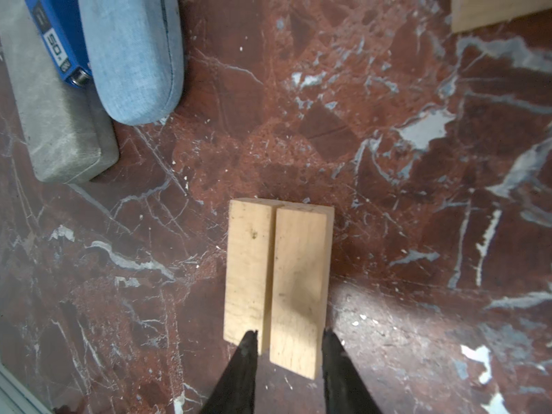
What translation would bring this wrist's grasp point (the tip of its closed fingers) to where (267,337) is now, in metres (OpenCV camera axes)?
(-0.008, 0.014, 0.030)

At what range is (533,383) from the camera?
9.5 centimetres

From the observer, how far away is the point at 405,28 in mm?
105

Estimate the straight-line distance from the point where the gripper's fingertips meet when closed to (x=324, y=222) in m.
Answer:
0.049

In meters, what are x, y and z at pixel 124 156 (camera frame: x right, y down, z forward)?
(-0.128, -0.040, 0.205)

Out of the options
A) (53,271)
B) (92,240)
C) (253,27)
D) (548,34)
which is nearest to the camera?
(548,34)

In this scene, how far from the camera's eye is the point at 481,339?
10.2cm

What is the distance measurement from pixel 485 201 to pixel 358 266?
0.205ft

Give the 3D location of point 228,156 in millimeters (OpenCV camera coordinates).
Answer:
(-31, -31, 156)

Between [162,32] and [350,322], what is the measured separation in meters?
0.191

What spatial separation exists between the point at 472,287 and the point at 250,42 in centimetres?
16.9

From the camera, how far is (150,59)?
0.451 feet

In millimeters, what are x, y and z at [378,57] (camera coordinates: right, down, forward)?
(50, -68, 111)

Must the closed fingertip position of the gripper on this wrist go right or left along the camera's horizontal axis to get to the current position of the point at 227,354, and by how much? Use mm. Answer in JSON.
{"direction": "left", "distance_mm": 39}

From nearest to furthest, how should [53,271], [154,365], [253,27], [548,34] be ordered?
[548,34] → [253,27] → [154,365] → [53,271]

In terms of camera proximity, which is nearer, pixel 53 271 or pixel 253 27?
pixel 253 27

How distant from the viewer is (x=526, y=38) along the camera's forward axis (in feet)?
0.286

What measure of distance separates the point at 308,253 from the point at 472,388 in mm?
99

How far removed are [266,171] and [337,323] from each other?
0.306 ft

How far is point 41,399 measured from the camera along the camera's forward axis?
0.335 m

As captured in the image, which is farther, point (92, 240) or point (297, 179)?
point (92, 240)

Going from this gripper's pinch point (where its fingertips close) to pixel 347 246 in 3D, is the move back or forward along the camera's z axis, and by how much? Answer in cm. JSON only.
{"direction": "forward", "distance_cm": 3.2}

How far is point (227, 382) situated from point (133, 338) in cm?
20.7

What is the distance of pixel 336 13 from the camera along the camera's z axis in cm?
11.8

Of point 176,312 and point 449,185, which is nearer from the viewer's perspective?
point 449,185

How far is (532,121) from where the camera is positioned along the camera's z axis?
88mm

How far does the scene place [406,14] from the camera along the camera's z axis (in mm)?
104
